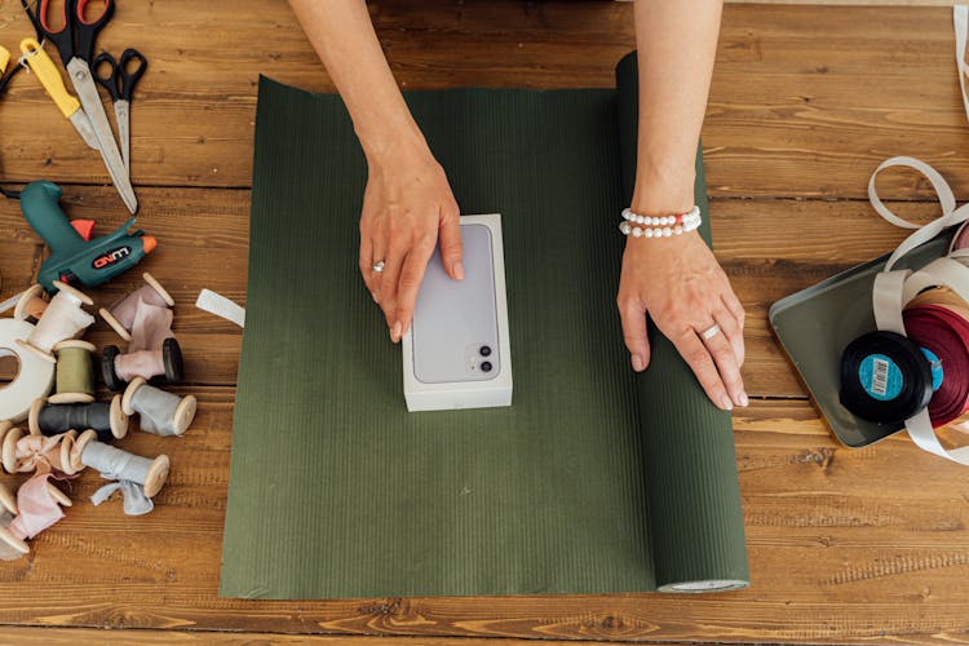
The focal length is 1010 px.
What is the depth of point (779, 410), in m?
0.963
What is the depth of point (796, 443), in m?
0.955
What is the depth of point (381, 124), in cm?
88.5
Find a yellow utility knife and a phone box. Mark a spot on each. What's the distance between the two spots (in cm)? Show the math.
Yellow utility knife: pixel (57, 89), depth ≈ 103.8 cm
Phone box: pixel (460, 330), depth ≈ 88.6 cm
Gap in the image plane ≈ 48.3 cm
Depth gap = 103.8 - 88.6 = 15.2 cm
Distance = √(gap in the image plane² + depth gap²) = √(48.3² + 15.2²) = 50.6 cm
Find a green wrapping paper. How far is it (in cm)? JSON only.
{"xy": [481, 468], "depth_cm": 92.1}
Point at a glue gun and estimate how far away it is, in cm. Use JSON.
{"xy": [79, 242], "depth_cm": 98.0}
